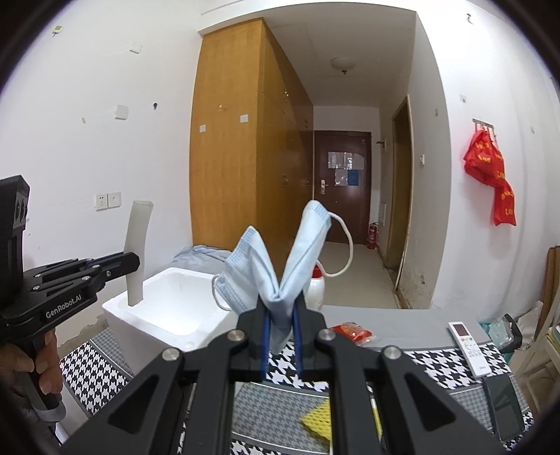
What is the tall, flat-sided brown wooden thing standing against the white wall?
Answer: a wooden cabinet
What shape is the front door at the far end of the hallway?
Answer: The door is a tall, upright rectangle.
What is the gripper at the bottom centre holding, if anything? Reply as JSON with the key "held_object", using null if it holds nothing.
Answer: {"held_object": "light blue face mask"}
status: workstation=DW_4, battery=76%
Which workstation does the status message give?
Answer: The workstation given is DW_4.
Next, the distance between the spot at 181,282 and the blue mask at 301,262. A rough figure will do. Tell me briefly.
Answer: 0.32 m
